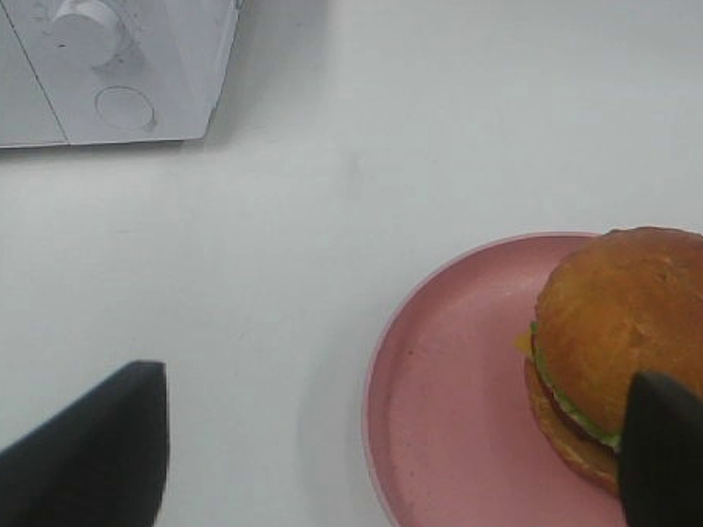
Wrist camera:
Say the depth of the pink plate seen at (450,465).
A. 109 millimeters
B. 201 millimeters
C. 371 millimeters
D. 685 millimeters
Answer:
C
Which has more distance from the camera: the spot at pixel (196,216) or the spot at pixel (22,404)?
A. the spot at pixel (22,404)
B. the spot at pixel (196,216)
Answer:
B
What distance separates the pink plate seen at (450,465) from the spot at pixel (674,314)?
A. 131 millimeters
B. 240 millimeters
Answer:
A
